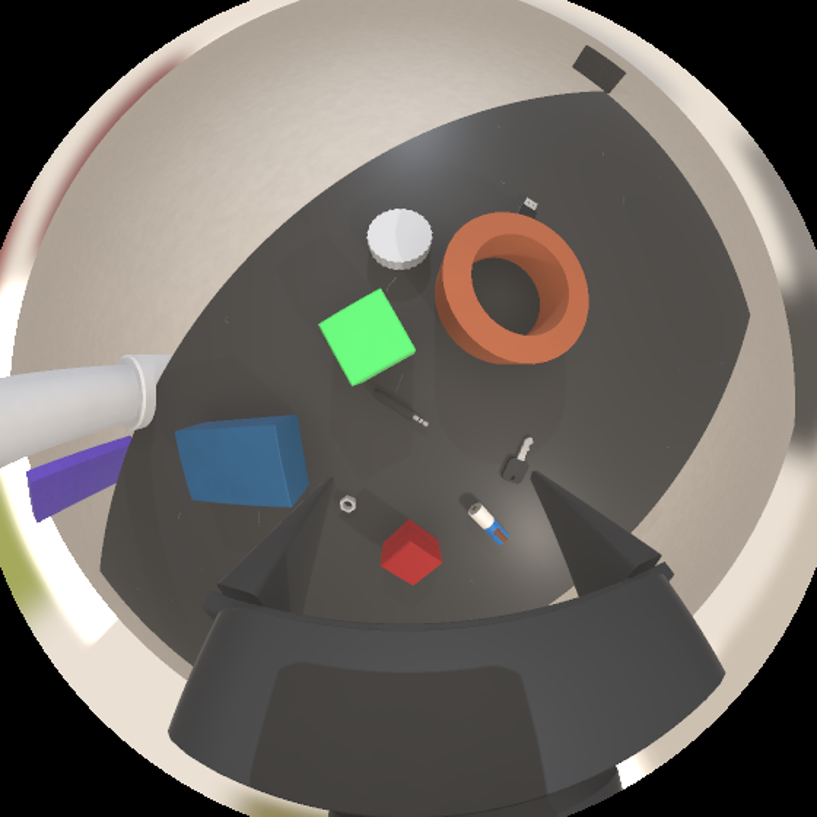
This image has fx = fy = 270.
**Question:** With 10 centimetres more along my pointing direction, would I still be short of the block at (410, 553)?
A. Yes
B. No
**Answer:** B.

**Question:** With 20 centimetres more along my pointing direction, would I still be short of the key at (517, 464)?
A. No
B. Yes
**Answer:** A.

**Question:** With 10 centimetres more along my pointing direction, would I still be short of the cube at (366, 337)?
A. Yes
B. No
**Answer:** B.

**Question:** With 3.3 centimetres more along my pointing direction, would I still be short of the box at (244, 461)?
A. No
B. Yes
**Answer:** B.

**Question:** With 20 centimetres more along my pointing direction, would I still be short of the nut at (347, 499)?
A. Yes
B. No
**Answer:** B.

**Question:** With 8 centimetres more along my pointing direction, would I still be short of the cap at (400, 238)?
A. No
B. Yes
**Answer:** B.

